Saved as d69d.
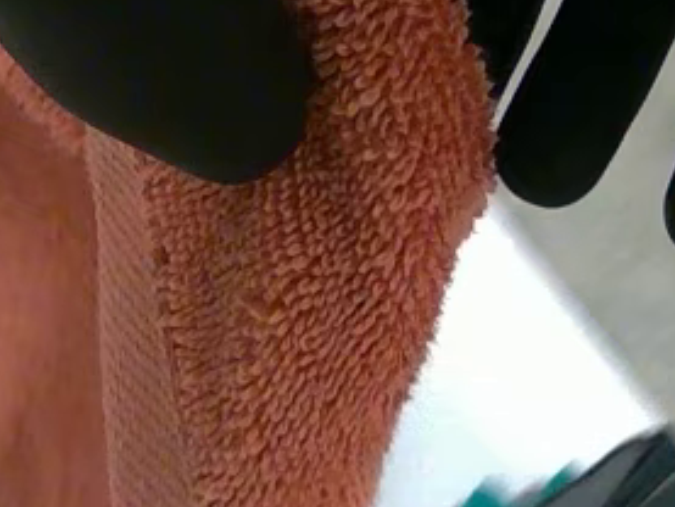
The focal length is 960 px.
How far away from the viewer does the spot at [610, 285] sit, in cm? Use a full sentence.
In this image, the depth of the spot at [610, 285] is roughly 73.4 centimetres.
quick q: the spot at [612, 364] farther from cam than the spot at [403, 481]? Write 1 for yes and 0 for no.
1
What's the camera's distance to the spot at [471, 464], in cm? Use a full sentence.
By my estimate, the spot at [471, 464] is 54.3 centimetres from the camera.
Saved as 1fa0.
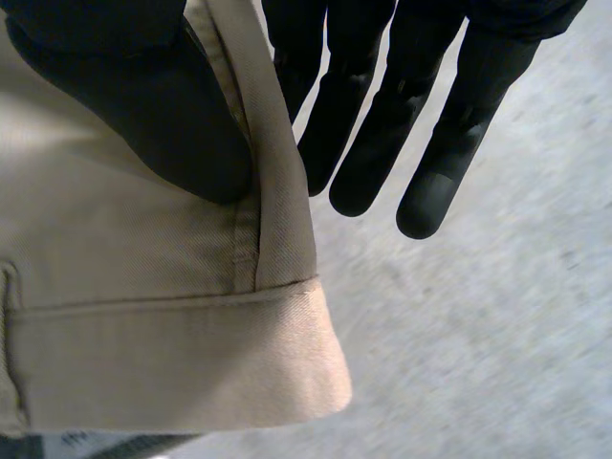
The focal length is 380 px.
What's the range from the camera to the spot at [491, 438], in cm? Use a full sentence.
The spot at [491, 438] is at a depth of 66.3 centimetres.
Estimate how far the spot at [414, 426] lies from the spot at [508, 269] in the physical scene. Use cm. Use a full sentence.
The direct distance between the spot at [508, 269] and the spot at [414, 426] works out to 33.9 centimetres.
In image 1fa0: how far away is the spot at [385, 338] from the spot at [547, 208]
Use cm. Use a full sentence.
The estimated distance from the spot at [385, 338] to the spot at [547, 208] is 39.8 centimetres.
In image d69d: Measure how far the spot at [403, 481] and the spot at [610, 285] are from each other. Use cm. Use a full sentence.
Taking depth into account, the spot at [403, 481] and the spot at [610, 285] are 31.1 centimetres apart.
